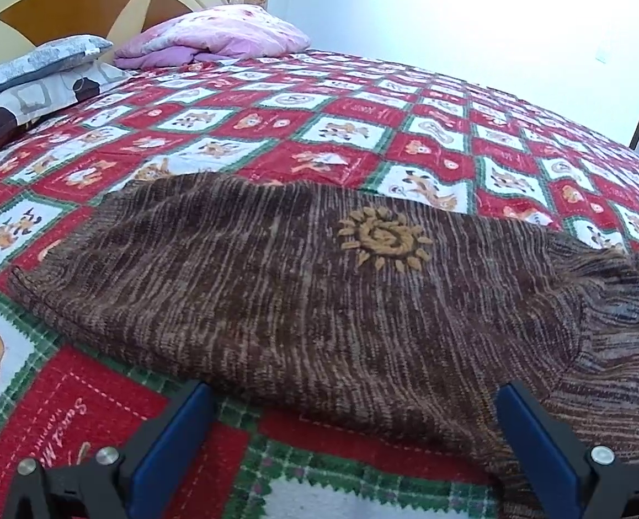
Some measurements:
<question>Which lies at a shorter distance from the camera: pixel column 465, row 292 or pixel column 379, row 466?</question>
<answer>pixel column 379, row 466</answer>
